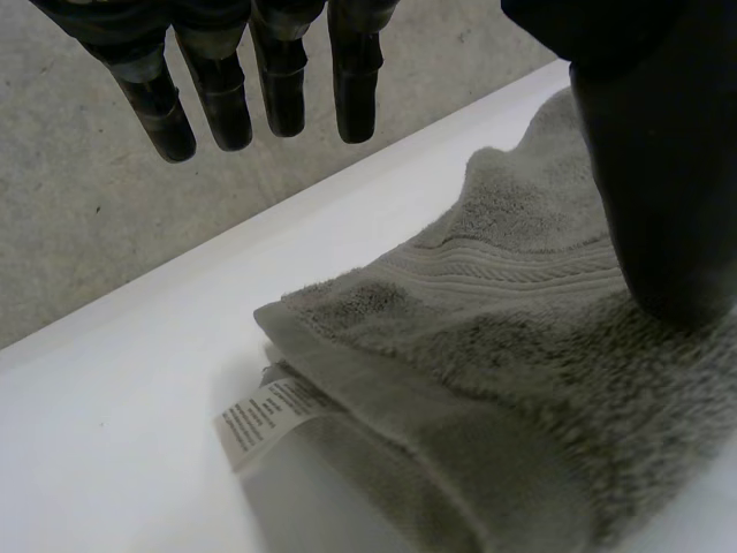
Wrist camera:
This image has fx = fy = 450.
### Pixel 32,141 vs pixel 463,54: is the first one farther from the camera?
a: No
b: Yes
a

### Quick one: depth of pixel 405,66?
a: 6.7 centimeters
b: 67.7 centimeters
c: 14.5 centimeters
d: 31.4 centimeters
b

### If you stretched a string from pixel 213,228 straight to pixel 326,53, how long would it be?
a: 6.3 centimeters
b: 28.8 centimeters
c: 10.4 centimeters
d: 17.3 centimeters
b

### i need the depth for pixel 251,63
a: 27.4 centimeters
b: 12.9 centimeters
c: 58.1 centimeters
c

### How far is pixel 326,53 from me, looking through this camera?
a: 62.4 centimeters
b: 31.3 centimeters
a

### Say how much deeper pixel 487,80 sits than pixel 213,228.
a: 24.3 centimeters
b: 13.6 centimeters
b

